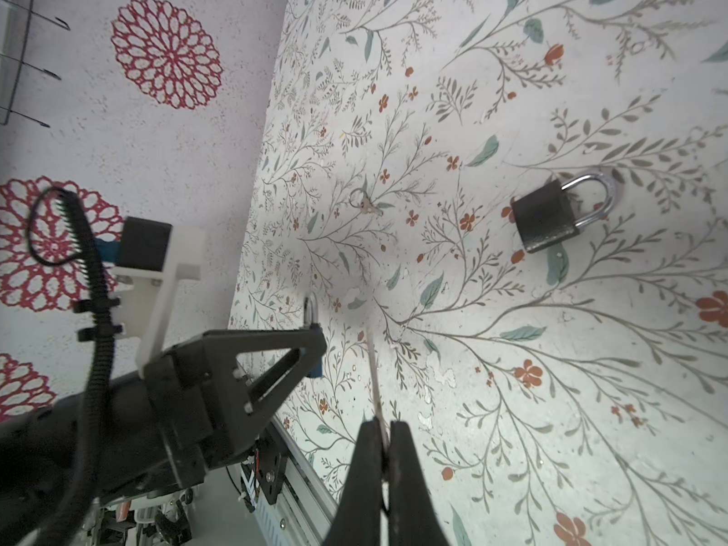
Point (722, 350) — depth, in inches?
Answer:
approx. 4.5in
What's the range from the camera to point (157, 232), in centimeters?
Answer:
approx. 20.5cm
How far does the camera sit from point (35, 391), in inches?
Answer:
approx. 22.4in
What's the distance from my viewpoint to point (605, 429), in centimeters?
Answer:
approx. 14.4cm
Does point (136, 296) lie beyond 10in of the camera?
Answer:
no
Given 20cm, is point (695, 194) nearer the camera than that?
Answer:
yes
